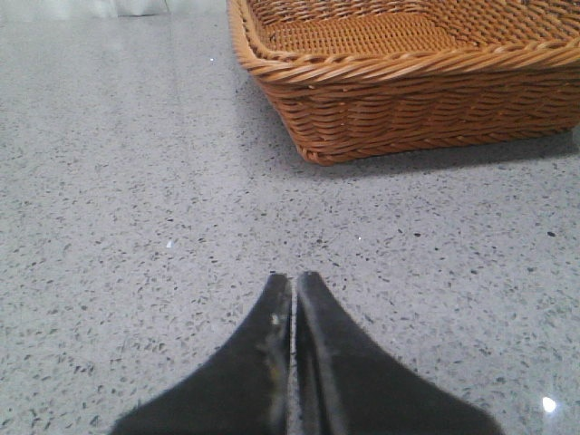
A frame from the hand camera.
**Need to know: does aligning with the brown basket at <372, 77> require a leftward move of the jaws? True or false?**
False

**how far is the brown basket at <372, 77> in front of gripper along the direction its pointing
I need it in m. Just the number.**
0.108

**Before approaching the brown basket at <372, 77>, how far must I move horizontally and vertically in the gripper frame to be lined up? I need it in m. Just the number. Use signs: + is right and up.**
(0.038, 0.053)

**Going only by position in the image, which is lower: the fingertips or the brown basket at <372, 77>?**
The fingertips

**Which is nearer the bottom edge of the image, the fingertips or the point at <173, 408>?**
The point at <173, 408>

